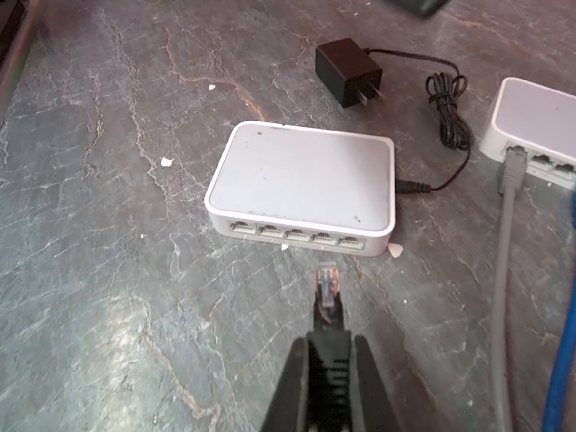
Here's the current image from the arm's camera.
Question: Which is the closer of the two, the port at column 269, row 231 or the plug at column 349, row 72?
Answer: the port

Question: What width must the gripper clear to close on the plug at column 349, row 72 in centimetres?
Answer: ~5.6 centimetres

